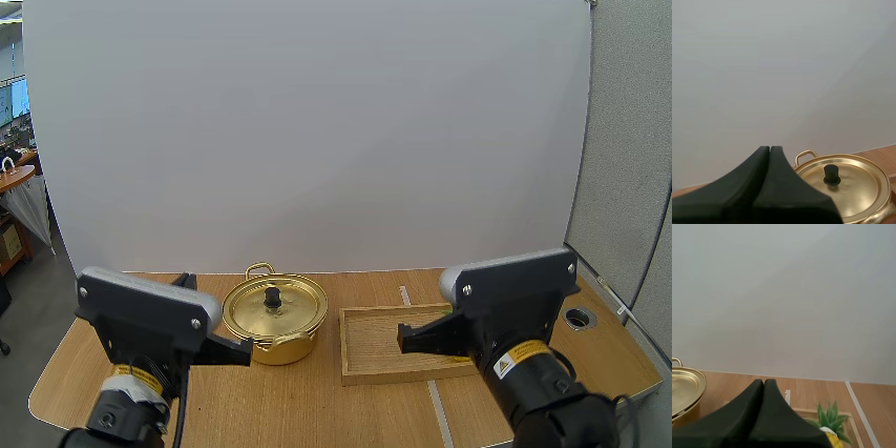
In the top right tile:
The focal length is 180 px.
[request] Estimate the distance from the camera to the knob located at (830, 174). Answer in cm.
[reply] 28.2 centimetres
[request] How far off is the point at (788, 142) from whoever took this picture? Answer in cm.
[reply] 49.5 centimetres
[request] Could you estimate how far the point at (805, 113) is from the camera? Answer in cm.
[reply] 47.2 centimetres
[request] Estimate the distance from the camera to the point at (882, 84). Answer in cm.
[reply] 45.4 centimetres
